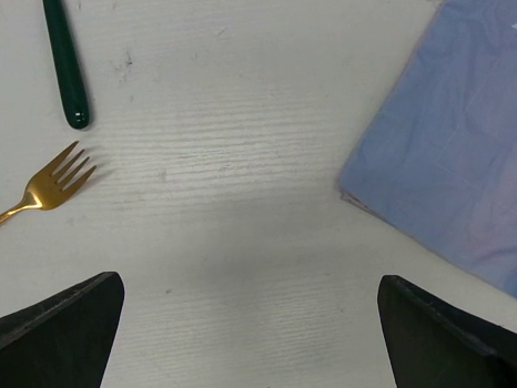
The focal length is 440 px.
Operator: Pushing it toward the image centre, which direction does the green handle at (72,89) go: left or right?
Robot: Right
Operator: If you faced the camera, which of your ears, left or right, would be farther from the green handle?
Robot: Left
